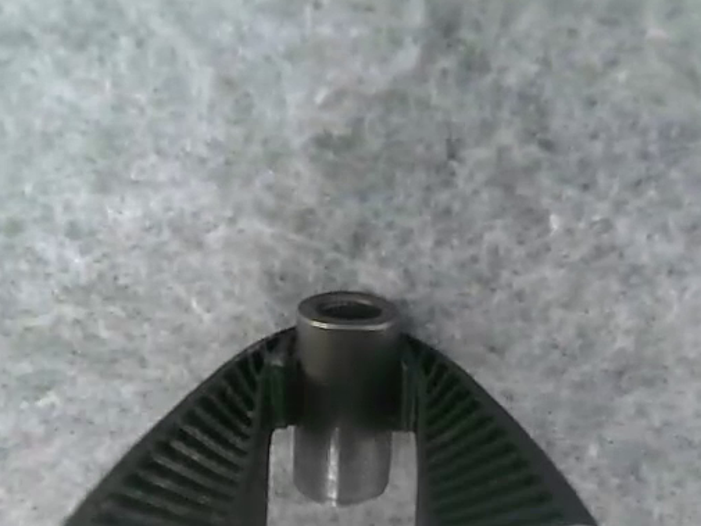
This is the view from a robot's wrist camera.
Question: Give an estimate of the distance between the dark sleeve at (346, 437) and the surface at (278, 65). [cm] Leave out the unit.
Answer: 6.5

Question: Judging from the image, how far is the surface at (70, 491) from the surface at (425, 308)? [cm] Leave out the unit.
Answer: 8.5

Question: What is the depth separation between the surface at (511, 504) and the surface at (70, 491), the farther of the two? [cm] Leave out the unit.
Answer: 5.3

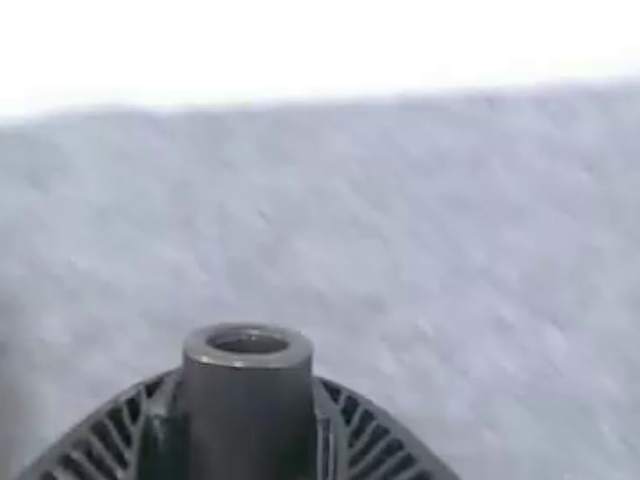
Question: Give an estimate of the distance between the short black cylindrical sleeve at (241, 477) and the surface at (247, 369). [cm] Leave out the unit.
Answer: 1.5

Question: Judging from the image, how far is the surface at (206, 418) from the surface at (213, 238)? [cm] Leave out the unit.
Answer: 22.7

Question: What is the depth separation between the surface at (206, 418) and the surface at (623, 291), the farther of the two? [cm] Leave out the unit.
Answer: 22.7

